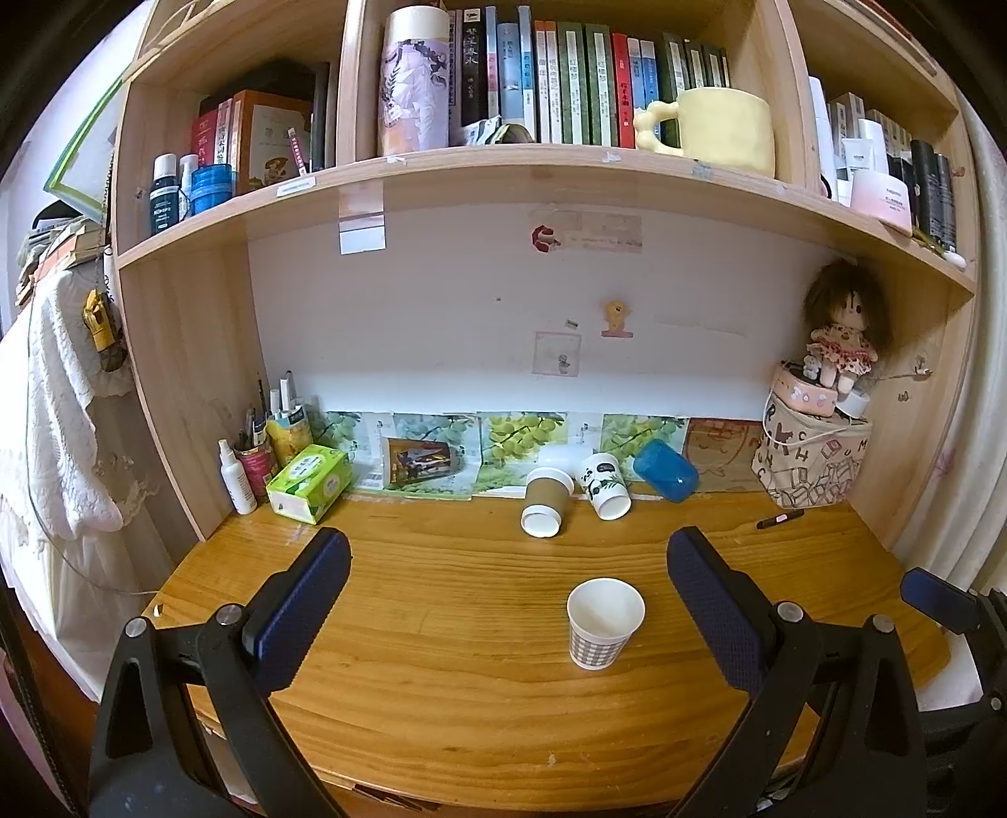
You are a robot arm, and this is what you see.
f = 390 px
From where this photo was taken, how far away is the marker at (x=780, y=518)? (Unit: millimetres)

487 mm

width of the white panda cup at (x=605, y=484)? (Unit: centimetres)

5.8 cm

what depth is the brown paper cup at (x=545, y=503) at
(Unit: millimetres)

504 mm

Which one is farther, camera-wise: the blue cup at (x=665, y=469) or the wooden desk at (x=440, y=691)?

the blue cup

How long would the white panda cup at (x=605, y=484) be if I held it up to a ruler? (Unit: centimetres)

10.2 cm

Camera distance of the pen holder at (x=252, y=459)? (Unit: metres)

0.544 m

